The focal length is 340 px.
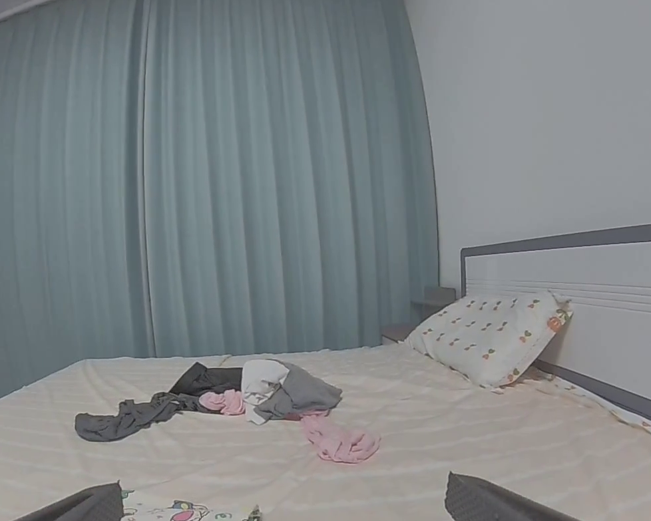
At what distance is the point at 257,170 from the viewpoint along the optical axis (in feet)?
6.20

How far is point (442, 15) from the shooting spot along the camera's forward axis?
5.570 feet

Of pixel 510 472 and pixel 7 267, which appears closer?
pixel 510 472

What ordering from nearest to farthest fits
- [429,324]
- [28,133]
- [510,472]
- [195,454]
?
1. [510,472]
2. [195,454]
3. [429,324]
4. [28,133]

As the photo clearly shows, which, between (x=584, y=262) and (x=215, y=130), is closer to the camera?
(x=584, y=262)

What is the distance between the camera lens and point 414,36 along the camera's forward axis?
207.8 centimetres

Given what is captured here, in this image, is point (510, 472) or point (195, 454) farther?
point (195, 454)

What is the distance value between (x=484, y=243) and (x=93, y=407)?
1680mm

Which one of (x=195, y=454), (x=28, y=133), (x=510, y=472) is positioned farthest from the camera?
(x=28, y=133)

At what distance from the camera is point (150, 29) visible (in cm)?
180.6

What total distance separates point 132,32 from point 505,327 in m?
2.56

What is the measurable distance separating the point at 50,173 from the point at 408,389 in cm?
223.5

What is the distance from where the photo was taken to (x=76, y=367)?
4.254 ft

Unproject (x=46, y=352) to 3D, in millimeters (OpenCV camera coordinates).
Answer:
(-1709, 522, 1645)

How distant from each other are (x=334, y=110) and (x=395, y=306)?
1.19m

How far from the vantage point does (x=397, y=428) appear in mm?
716

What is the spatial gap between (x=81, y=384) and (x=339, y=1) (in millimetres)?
2605

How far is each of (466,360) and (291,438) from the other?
2.160 ft

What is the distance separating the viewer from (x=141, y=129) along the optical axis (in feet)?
5.87

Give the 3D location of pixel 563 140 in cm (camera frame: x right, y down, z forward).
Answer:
(78.8, -41.4, 103.1)

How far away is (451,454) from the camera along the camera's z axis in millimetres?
589

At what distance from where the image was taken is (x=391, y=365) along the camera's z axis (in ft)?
4.02

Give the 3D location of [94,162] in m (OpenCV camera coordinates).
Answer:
(-1.323, -0.621, 1.745)
